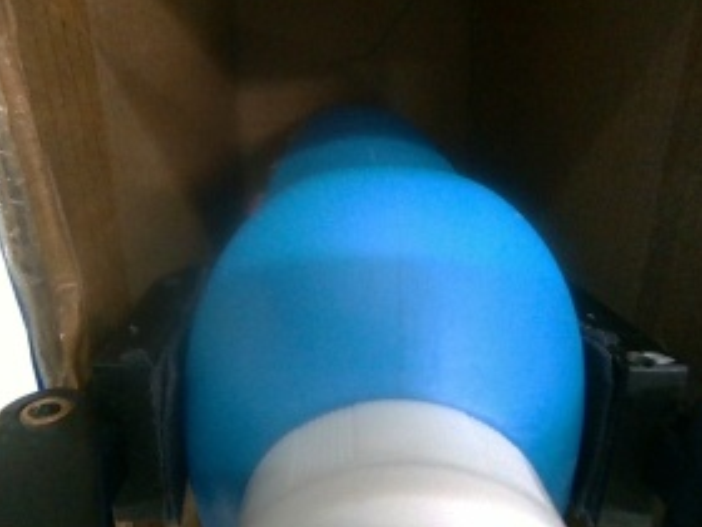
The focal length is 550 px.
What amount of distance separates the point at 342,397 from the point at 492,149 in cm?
13.9

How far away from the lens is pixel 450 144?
21.7 centimetres

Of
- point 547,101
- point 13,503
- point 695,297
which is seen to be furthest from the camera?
point 547,101

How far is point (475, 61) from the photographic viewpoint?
0.20 metres

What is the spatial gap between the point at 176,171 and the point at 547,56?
95mm

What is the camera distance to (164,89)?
0.12 metres

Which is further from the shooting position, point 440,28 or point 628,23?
point 440,28

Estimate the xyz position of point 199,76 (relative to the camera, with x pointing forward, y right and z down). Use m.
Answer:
(0.147, -0.042, -0.052)

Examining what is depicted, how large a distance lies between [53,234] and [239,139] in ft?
0.49

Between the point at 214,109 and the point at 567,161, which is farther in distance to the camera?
the point at 214,109

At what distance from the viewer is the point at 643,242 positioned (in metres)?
0.10

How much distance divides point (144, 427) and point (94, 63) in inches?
2.16

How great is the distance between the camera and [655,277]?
82 millimetres

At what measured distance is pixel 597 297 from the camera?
3.85 inches

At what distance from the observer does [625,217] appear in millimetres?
107

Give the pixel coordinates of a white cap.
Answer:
[397,493]

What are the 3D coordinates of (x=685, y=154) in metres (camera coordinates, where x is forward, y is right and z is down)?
(0.090, 0.052, -0.017)

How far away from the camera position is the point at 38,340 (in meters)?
0.06
